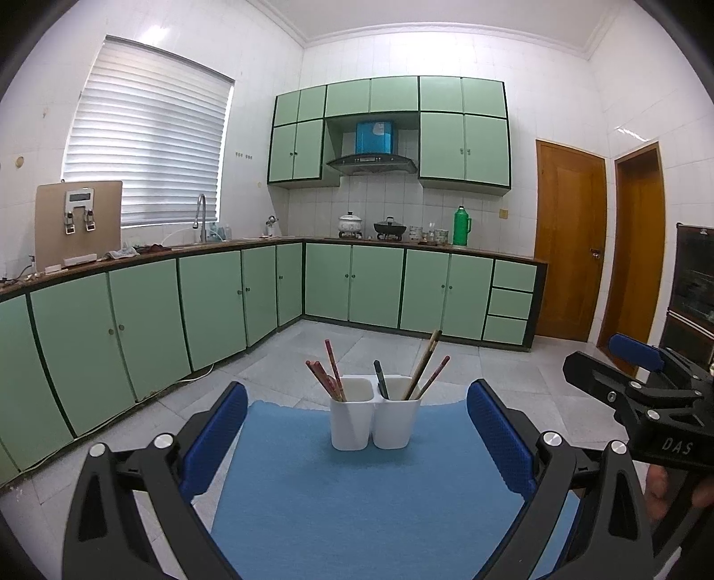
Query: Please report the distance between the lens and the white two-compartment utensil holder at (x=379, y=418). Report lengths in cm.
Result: About 42 centimeters.
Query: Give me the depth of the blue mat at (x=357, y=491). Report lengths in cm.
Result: I'd estimate 35 centimeters.
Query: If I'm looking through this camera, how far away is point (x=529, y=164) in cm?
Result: The depth is 203 centimeters.
